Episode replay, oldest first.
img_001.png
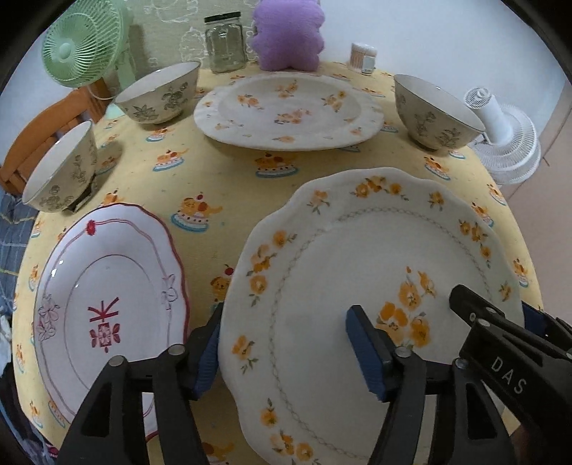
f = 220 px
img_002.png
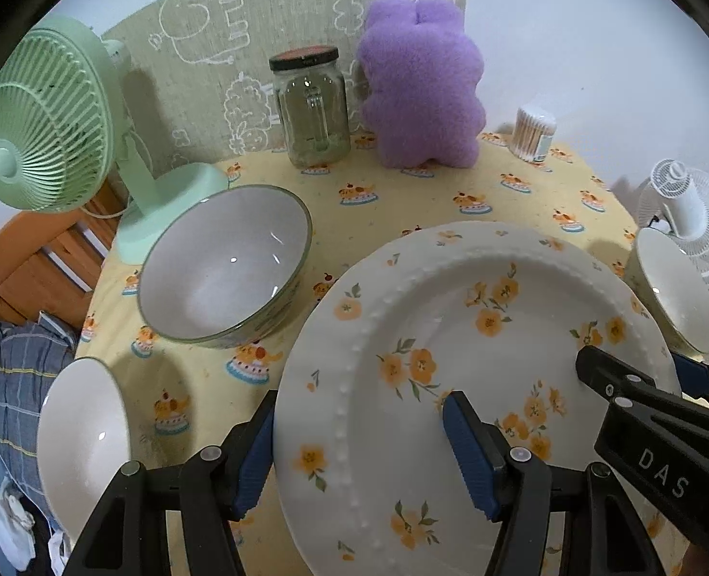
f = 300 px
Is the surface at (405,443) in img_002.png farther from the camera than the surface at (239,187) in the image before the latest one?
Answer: no
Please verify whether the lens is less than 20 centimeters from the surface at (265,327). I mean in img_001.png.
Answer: yes
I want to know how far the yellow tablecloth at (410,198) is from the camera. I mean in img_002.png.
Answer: 28.3 centimeters
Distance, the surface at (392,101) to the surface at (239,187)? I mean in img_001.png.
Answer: 30.7 centimeters
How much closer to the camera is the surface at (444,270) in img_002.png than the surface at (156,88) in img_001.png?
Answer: 2.8 centimeters
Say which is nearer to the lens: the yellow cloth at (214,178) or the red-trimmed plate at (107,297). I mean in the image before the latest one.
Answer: the red-trimmed plate
